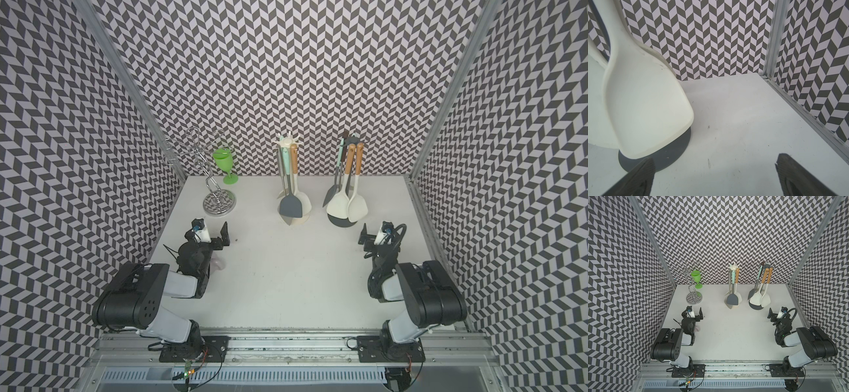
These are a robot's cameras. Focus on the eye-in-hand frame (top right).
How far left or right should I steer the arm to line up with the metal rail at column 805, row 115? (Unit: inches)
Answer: 10.6 inches to the right
